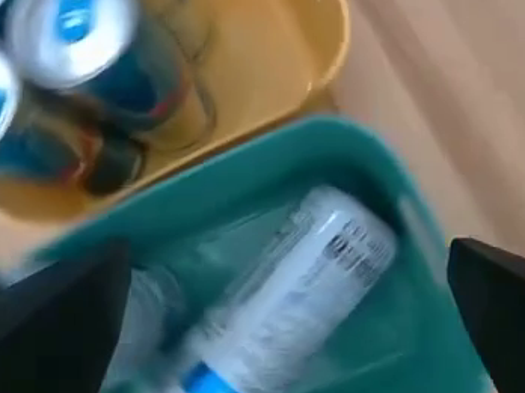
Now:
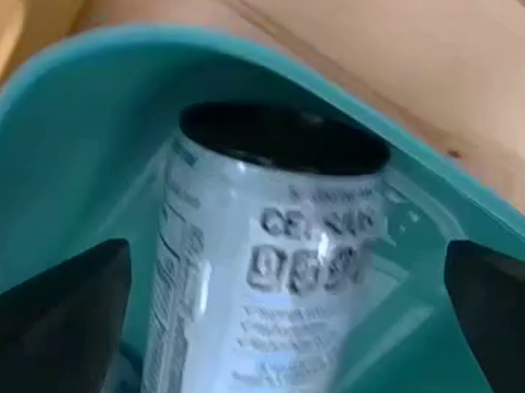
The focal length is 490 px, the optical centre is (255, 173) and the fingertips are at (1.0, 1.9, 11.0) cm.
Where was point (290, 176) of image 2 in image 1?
[366, 215]
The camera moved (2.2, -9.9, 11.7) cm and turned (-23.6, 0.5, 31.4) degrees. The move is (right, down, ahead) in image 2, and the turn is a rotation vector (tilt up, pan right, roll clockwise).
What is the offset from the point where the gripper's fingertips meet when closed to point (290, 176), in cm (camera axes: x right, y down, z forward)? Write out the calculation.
Match in image 1: (366, 215)
Lens distortion: small
With the camera's turn undone = (366, 215) rotated by (23.6, -0.5, -31.4) degrees = (319, -52)
Parallax in y = -52 - 176 = -228 px
Pixels from centre = -52 - 173 = -225 px
Depth = (focal length * move down - pixels from centre * move ahead) / parallax = (490 * (-9.9) - (-225) * 11.7) / (-228) = (-4851 - (-2632.5)) / (-228) = -2218.5 / (-228) = 9.7 cm
Right of the camera = (x - centre x) * depth / focal length = (290 - 255) * 9.7 / 490 = 0.7 cm
Down from the camera = (y - centre y) * depth / focal length = (176 - 173) * 9.7 / 490 = 0.1 cm
Offset = (right, down, depth) - fingertips = (0.7, 0.1, 9.7) - (1.0, 1.9, 11.0) = (-0.3, -1.8, -1.3) cm
Between the fingers? no
